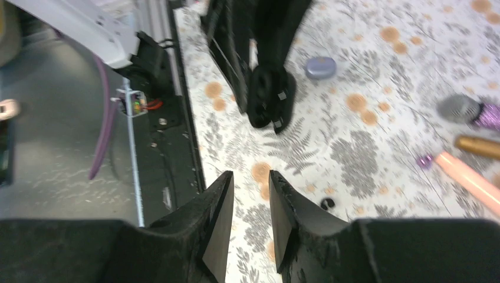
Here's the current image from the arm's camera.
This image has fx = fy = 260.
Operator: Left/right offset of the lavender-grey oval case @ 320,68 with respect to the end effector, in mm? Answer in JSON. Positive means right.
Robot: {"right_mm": 140}
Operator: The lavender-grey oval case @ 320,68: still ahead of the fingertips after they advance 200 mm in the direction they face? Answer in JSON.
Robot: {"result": true}
